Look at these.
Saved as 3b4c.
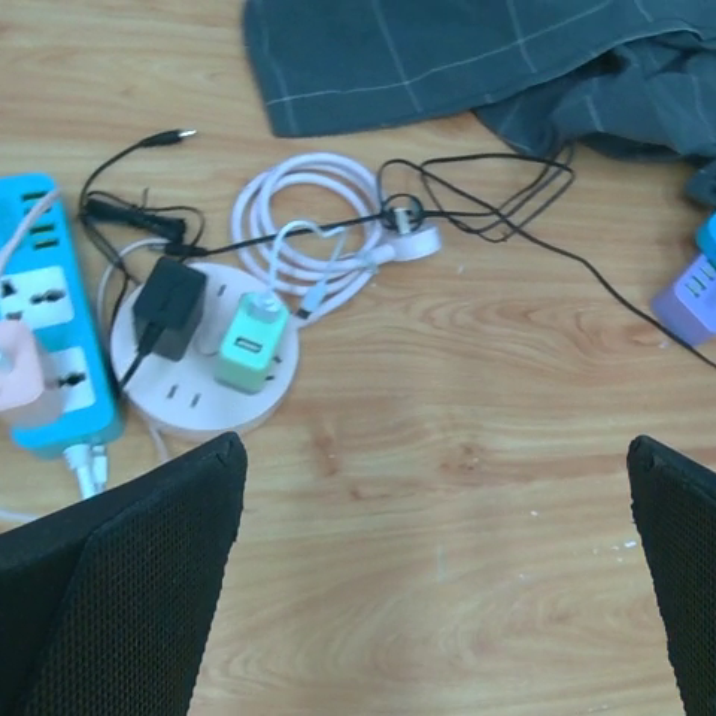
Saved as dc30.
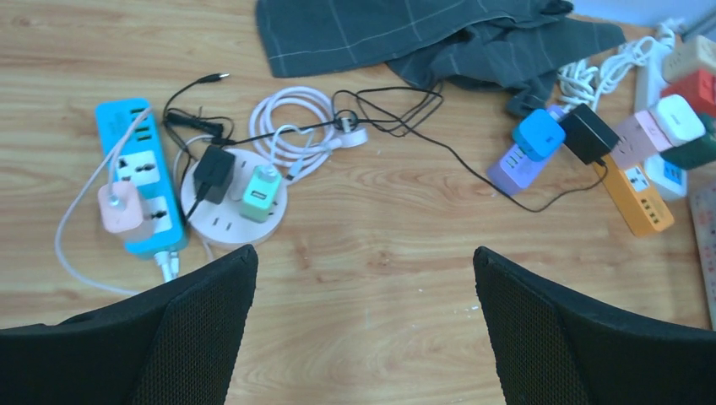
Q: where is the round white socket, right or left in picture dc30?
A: left
